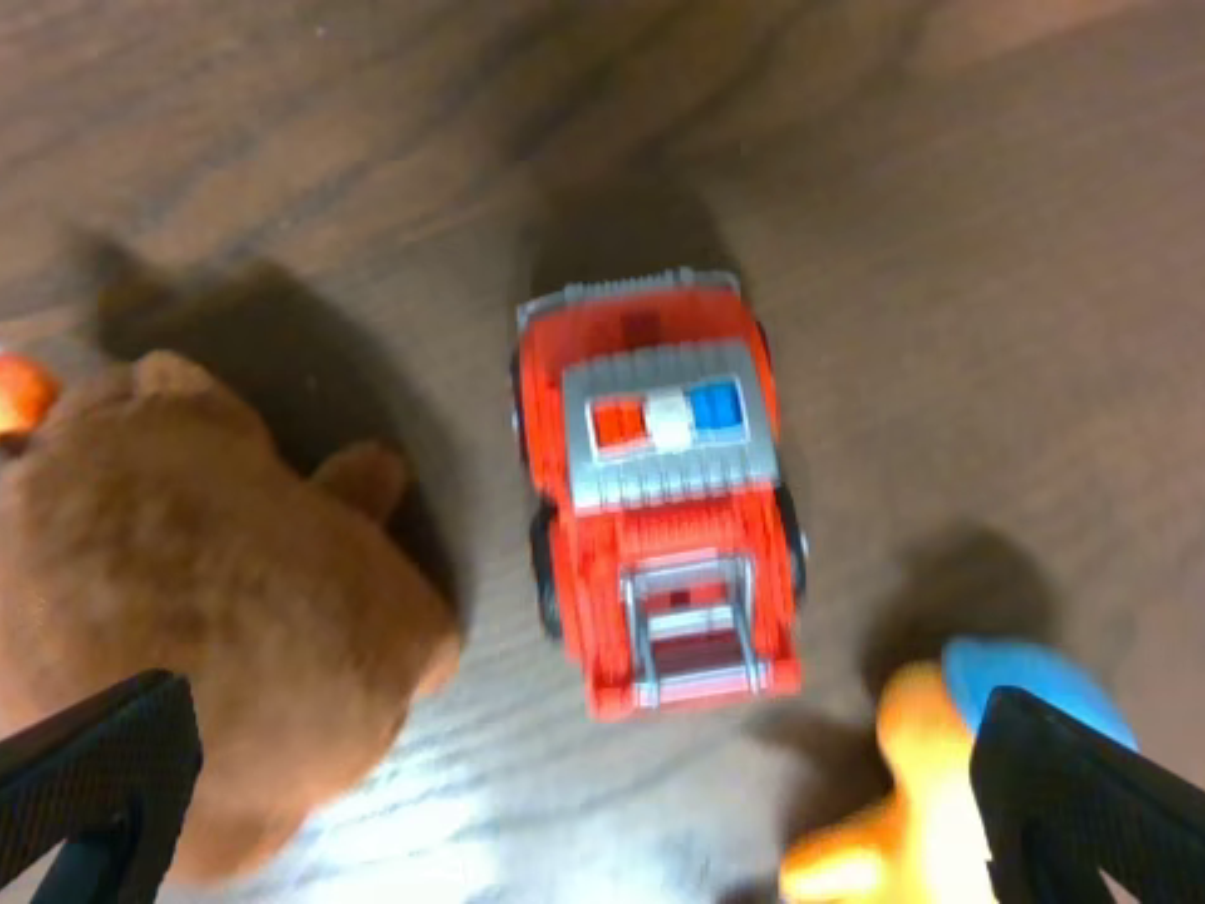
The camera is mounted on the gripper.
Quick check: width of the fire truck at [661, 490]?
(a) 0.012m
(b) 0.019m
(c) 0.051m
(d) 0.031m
c
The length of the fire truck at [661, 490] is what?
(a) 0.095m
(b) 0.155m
a
